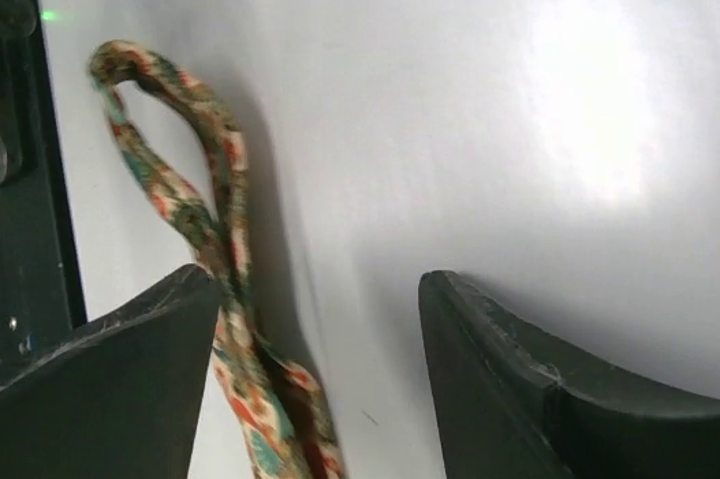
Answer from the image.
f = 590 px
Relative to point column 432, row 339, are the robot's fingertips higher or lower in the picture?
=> higher
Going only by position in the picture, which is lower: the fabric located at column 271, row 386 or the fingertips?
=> the fabric located at column 271, row 386
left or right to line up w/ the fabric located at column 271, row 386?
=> left
